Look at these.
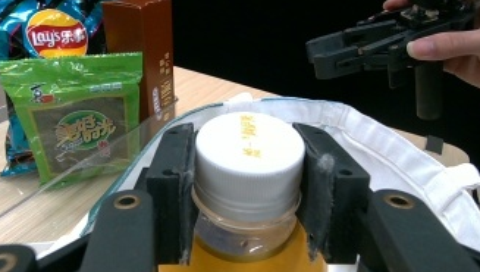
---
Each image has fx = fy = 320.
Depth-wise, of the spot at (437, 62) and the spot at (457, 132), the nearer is the spot at (437, 62).
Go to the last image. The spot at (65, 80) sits 10.3 inches from the camera.
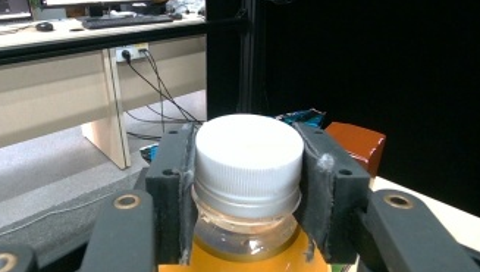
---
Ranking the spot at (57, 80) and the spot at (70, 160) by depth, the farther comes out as the spot at (70, 160).
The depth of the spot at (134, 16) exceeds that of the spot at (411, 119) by 19.7 inches.
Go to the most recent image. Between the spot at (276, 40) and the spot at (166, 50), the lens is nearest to the spot at (276, 40).
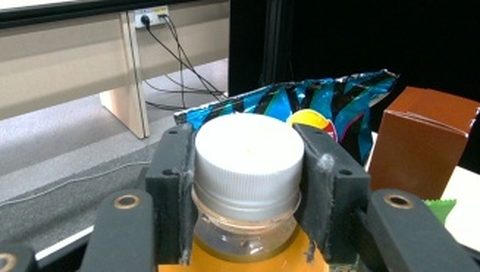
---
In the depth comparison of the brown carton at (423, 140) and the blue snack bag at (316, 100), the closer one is the brown carton.
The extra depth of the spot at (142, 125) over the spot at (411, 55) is 22.3 inches.
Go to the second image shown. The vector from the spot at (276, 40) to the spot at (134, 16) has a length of 30.9 inches.
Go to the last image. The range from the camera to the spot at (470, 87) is 38.7 inches.
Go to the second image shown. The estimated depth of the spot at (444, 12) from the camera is 37.3 inches.
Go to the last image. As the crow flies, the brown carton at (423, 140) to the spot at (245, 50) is 47.3 inches.
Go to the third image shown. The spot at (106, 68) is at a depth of 53.4 inches.
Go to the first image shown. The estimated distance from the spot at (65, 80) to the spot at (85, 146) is 3.2 inches.
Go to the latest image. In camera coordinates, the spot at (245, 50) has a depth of 53.3 inches.
